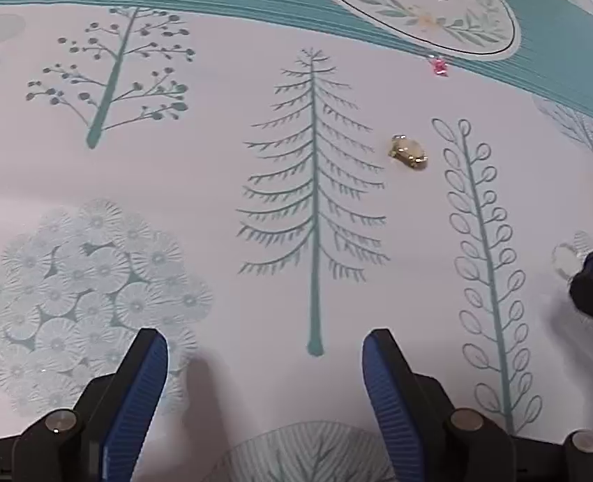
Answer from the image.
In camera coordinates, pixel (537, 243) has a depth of 20.1cm.
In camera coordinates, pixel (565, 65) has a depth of 30.0cm.
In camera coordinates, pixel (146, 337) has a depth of 11.0cm.
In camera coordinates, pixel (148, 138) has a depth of 17.7cm.
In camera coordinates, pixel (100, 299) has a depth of 14.4cm.
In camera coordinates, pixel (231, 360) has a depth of 14.6cm.
